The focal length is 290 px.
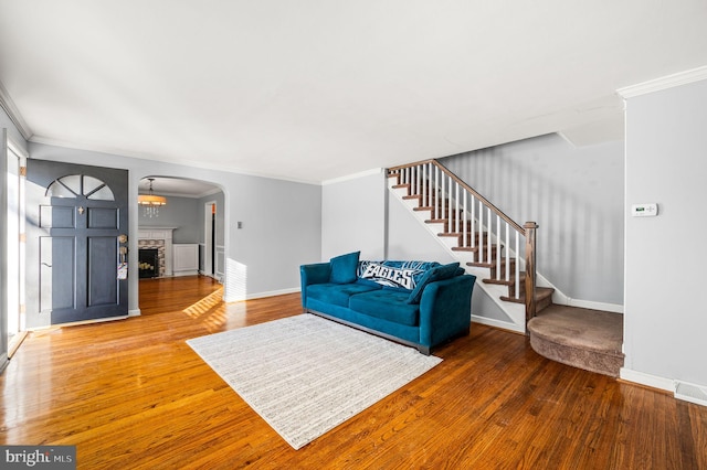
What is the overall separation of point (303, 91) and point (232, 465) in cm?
262

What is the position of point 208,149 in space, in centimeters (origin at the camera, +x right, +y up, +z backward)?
(-207, 122, -412)

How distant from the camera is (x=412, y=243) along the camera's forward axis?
193 inches

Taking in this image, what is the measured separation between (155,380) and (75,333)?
207cm

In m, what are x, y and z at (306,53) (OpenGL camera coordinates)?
(-0.32, 1.22, -1.94)

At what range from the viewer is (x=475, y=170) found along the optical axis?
5133 mm

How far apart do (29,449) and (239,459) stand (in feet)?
3.95

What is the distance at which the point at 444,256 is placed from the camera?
4.47 m

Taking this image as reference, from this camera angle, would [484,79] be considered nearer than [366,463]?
No

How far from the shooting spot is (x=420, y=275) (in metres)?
3.86

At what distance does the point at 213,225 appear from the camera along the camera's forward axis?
835 cm

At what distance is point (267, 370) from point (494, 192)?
4.37 m

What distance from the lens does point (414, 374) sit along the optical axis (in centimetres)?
253

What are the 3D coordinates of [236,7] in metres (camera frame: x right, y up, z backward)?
(-0.63, 1.23, -1.55)

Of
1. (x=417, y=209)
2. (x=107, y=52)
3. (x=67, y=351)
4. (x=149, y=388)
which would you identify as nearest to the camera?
(x=107, y=52)

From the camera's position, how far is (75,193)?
3848 mm

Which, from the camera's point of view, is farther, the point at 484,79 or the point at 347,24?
the point at 484,79

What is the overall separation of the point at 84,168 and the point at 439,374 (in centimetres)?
505

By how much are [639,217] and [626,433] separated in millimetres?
1646

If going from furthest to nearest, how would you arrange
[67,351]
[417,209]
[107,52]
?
[417,209], [67,351], [107,52]

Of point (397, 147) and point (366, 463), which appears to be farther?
point (397, 147)

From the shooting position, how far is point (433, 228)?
14.9 ft

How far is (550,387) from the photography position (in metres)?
2.32
